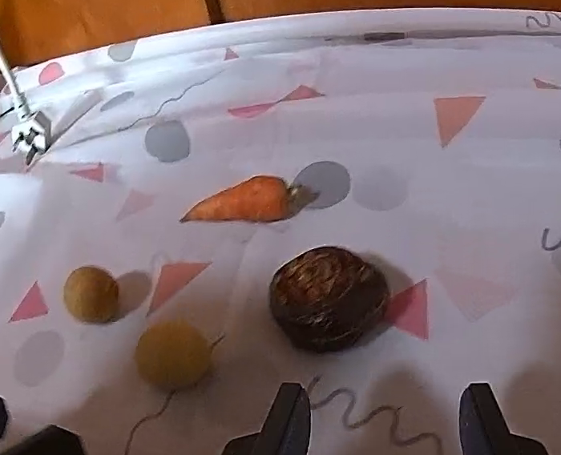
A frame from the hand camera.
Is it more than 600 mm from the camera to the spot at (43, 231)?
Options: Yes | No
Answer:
No
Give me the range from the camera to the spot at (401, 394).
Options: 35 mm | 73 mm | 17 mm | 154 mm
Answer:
154 mm
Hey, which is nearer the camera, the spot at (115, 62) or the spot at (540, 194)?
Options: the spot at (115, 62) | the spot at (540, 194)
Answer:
the spot at (540, 194)
